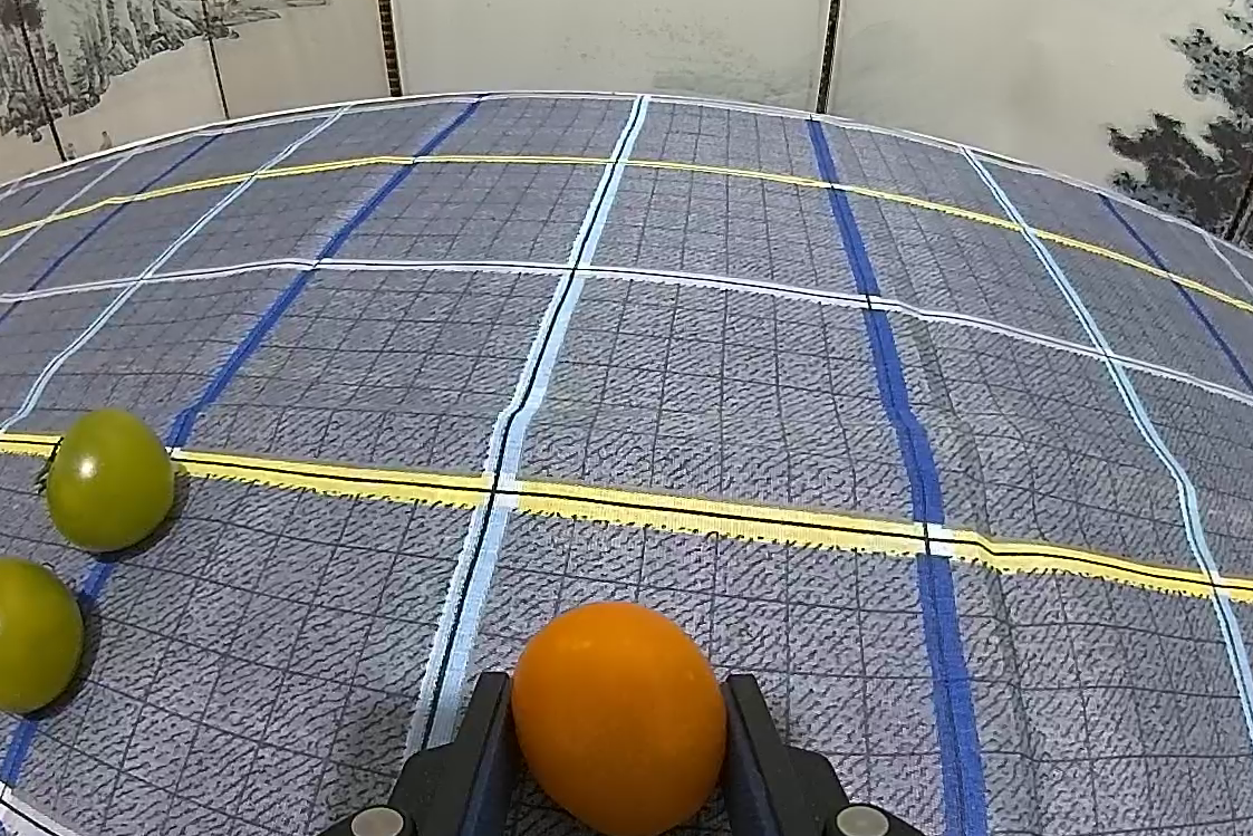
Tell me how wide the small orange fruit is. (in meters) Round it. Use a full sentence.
The estimated width of the small orange fruit is 0.03 m.

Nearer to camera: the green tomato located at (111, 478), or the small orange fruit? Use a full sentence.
Out of the green tomato located at (111, 478) and the small orange fruit, closest to the camera is the small orange fruit.

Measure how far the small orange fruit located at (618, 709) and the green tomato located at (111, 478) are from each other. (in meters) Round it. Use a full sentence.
The vector from the small orange fruit located at (618, 709) to the green tomato located at (111, 478) has a length of 0.13 m.

